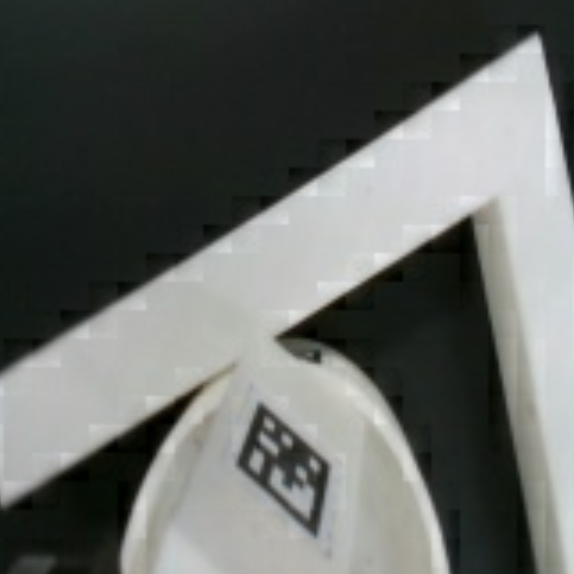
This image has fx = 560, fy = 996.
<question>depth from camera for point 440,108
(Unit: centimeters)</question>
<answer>approximately 15.8 cm</answer>
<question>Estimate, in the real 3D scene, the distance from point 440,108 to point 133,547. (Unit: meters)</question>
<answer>approximately 0.114 m</answer>
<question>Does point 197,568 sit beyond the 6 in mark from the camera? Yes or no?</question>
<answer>no</answer>
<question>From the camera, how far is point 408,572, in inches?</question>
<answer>approximately 7.1 in</answer>
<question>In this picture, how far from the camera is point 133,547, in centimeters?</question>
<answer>approximately 16.8 cm</answer>
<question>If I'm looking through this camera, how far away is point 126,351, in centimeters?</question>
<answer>approximately 16.2 cm</answer>
